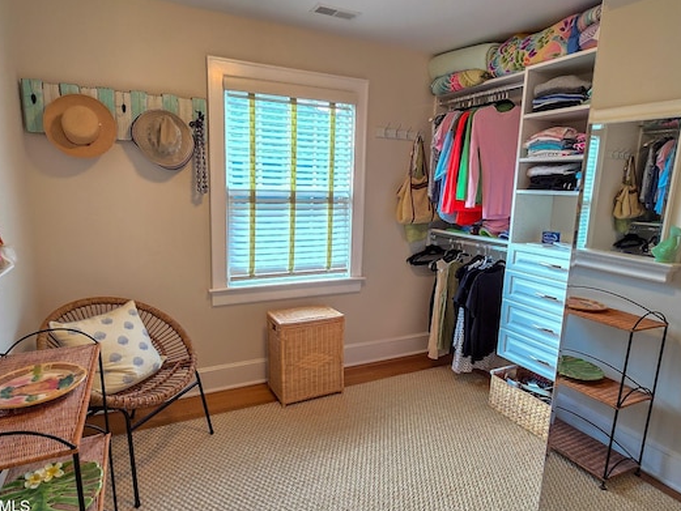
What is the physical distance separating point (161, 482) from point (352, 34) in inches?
111

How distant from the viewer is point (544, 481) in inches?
44.9

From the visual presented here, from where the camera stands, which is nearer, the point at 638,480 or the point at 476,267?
the point at 638,480

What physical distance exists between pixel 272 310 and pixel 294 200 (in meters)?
0.78

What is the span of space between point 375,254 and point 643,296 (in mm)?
2250

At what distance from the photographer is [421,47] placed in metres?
2.89

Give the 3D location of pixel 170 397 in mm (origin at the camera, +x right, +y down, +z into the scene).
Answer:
(-820, 684, 1838)

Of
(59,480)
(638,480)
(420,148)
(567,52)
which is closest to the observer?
(638,480)

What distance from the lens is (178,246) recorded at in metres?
2.39

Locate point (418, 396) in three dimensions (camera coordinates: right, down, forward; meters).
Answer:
(0.52, 0.95, 2.69)

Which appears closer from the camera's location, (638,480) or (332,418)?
(638,480)

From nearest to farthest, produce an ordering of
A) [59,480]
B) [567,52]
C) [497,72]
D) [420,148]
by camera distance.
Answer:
[59,480] < [567,52] < [497,72] < [420,148]

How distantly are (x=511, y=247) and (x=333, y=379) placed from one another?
1463 mm

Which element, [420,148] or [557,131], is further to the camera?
[420,148]

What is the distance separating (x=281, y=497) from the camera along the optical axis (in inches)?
69.0

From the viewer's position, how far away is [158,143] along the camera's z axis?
2166 millimetres

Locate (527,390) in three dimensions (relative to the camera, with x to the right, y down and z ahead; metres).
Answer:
(1.13, 0.82, 2.46)

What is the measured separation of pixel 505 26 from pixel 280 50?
1.40 m

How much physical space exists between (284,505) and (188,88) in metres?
2.26

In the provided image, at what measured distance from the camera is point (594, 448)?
983 millimetres

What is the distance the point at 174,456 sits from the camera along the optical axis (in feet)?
6.44

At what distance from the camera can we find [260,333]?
107 inches

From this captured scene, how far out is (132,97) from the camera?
2.09 metres
